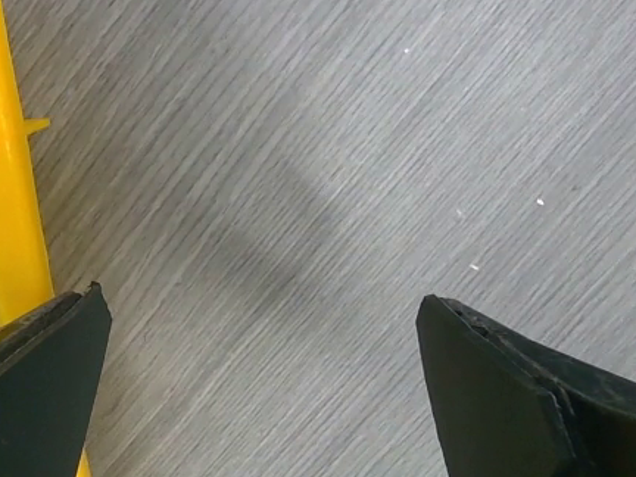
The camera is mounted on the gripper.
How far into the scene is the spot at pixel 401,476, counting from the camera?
It's about 0.249 metres away.
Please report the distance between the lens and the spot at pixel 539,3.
0.203 metres from the camera.
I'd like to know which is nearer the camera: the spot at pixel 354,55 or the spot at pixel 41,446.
That's the spot at pixel 41,446.
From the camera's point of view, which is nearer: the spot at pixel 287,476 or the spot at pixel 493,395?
The spot at pixel 493,395 sits closer.
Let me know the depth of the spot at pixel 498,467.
I'd say 0.102 metres.
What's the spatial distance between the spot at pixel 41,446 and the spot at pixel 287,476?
0.152 metres
